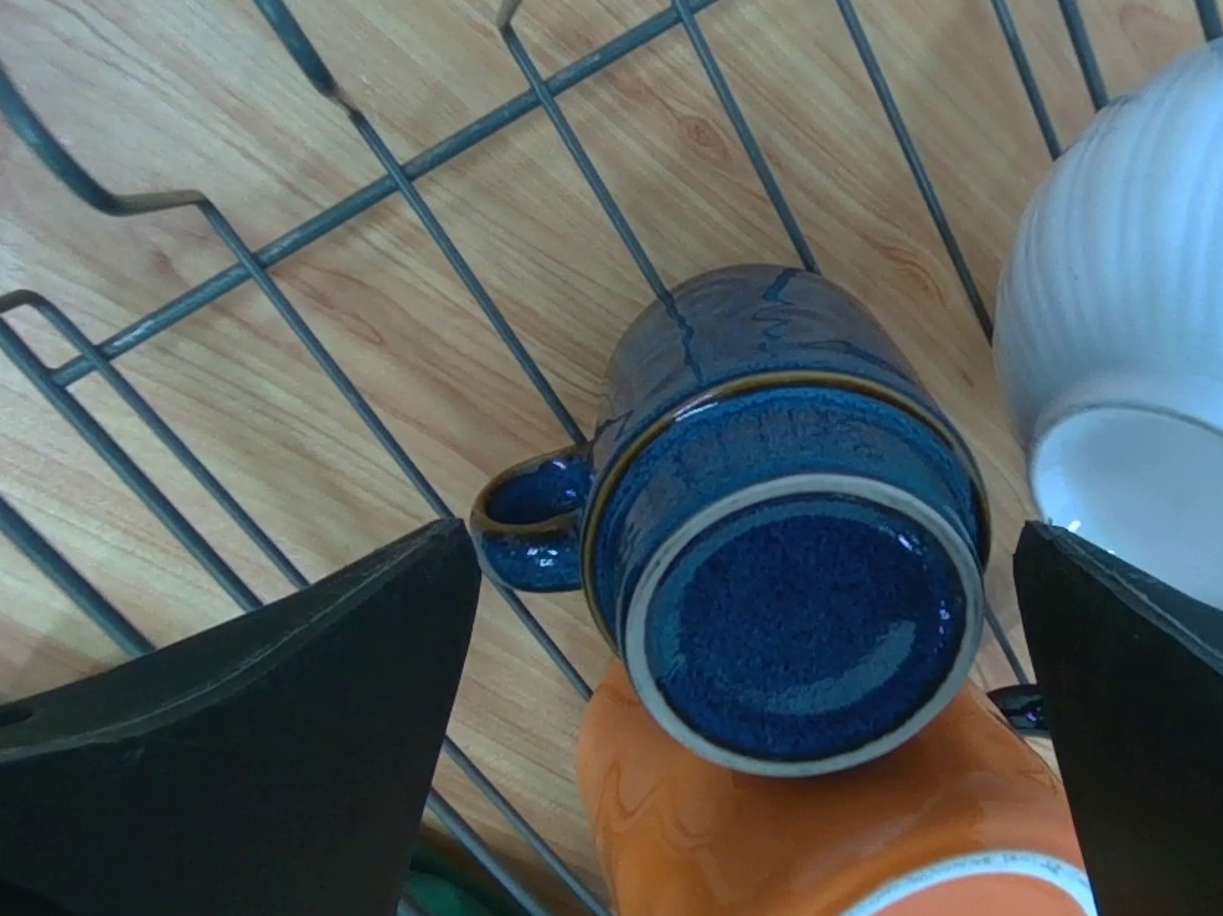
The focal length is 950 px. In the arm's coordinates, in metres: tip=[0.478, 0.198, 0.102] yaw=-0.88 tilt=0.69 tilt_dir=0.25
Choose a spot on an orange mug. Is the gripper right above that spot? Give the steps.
Orange mug: at (903, 856)
Spot straight below the gripper: (747, 538)
Gap right in the picture: about 0.015 m
Gap up in the picture: about -0.042 m
Picture right, in the arm's axes = (cos(yaw), sin(yaw)) = (cos(-0.88), sin(-0.88)) = (0.637, -0.771)
Picture up, in the arm's axes = (-sin(yaw), cos(yaw)) = (0.771, 0.637)
Move = gap right * picture right + gap up * picture up = 0.015 * (0.637, -0.771) + (-0.042) * (0.771, 0.637) = (-0.023, -0.038) m
New position = tip + move = (0.478, 0.198) + (-0.023, -0.038) = (0.455, 0.160) m
Distance to move = sqrt((-0.023)^2 + (-0.038)^2) = 0.044 m
Lined up (within 0.02 m)? 0.044 >= 0.02, so no
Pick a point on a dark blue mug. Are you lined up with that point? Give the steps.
Dark blue mug: at (759, 523)
Spot straight below the gripper: (747, 538)
Gap right in the picture: about -0.005 m
Gap up in the picture: about 0.011 m
Picture right, in the arm's axes = (cos(yaw), sin(yaw)) = (cos(-0.88), sin(-0.88)) = (0.637, -0.771)
Picture up, in the arm's axes = (-sin(yaw), cos(yaw)) = (0.771, 0.637)
Move = gap right * picture right + gap up * picture up = -0.005 * (0.637, -0.771) + 0.011 * (0.771, 0.637) = (0.005, 0.011) m
New position = tip + move = (0.478, 0.198) + (0.005, 0.011) = (0.483, 0.209) m
Distance to move = sqrt(0.005^2 + 0.011^2) = 0.012 m
Lined up (within 0.02 m)? 0.012 < 0.02, so yes
